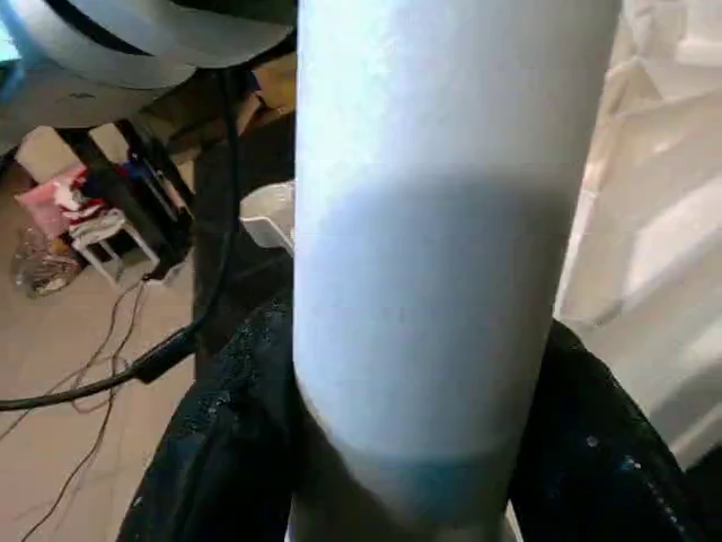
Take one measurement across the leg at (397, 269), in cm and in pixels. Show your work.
Real span ≈ 3.9 cm
Edges: (295, 268), (560, 272)
Span in the image = √((560 - 295)² + (272 - 268)²) = 265 px
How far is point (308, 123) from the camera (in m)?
0.061
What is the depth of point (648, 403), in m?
0.197
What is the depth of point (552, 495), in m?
0.070
